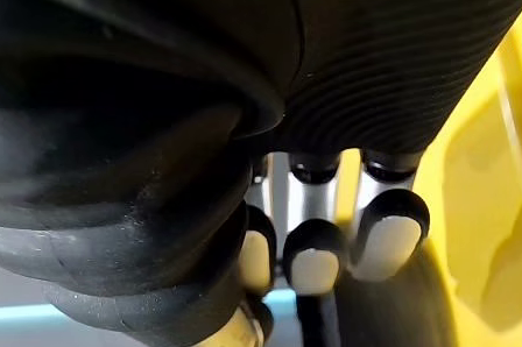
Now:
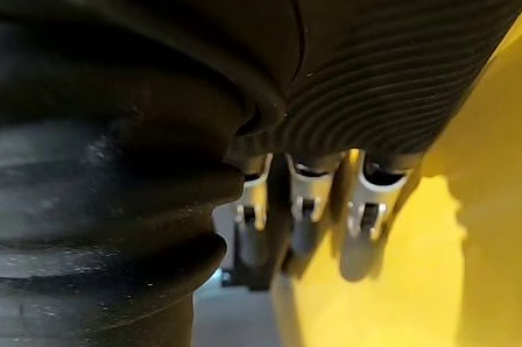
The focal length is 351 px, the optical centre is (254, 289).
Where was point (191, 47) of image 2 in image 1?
on the gripper
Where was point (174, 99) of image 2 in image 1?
on the gripper
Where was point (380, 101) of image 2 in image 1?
on the gripper
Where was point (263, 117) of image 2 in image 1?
on the gripper
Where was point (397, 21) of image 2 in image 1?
on the gripper
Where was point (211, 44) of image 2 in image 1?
on the gripper
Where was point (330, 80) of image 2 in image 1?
on the gripper
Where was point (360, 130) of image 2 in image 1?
on the gripper
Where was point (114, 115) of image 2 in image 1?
on the gripper
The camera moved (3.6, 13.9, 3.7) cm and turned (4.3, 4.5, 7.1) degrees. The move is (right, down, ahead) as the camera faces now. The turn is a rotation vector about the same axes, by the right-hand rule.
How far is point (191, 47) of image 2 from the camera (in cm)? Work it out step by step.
Same point in image 1: it moves with the camera, so can't triangulate
Depth by eye ~ 4.5 cm
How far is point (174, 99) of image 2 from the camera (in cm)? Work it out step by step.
Same point in image 1: it moves with the camera, so can't triangulate
Depth by eye ~ 4.9 cm
